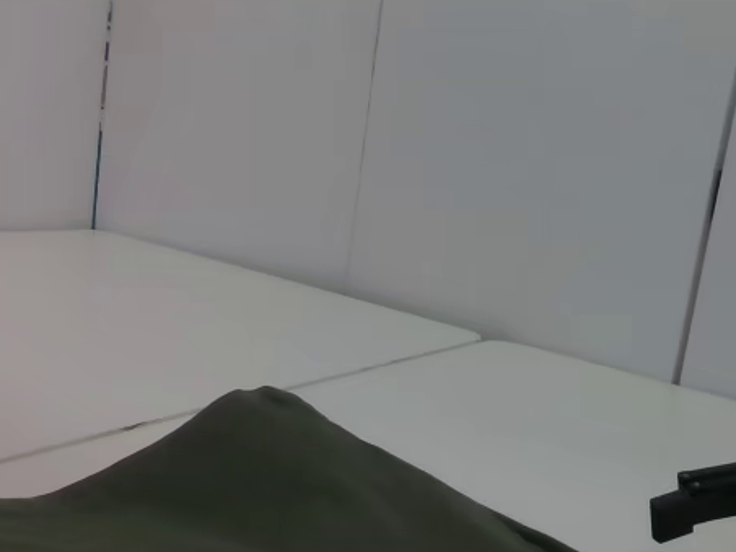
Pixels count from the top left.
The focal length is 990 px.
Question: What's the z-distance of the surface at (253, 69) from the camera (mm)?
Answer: 1091 millimeters

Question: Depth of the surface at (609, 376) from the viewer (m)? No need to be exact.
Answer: 0.87 meters

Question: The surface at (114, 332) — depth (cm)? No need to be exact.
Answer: 79 centimeters

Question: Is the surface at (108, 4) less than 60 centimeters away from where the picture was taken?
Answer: nope

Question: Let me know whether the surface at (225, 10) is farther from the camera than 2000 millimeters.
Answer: nope

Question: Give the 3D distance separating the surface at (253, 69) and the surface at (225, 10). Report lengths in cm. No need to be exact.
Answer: 7 centimeters

